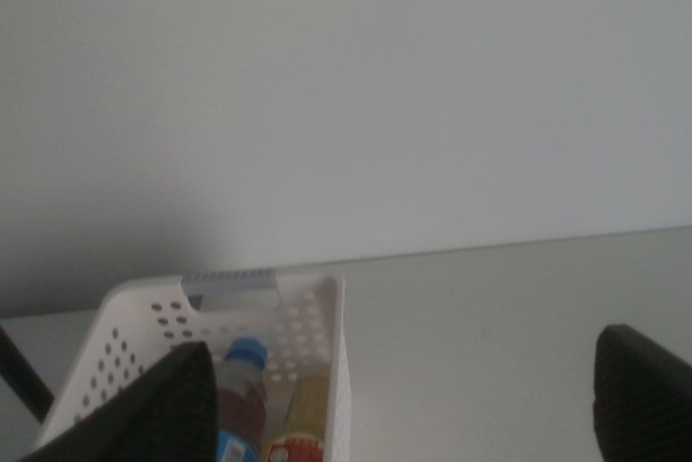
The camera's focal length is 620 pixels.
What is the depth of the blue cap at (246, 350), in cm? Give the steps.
Physical size ≈ 2.9 cm
Endpoints: (230, 346), (266, 356)
Size in the image = √((266 - 230)² + (356 - 346)²) = 37 px
Depth = focal length × physical size / size in the image = 620 × 2.9 / 37 = 48.6 cm
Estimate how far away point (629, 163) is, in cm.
61.2
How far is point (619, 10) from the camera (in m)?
0.515
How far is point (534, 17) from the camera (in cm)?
51.4
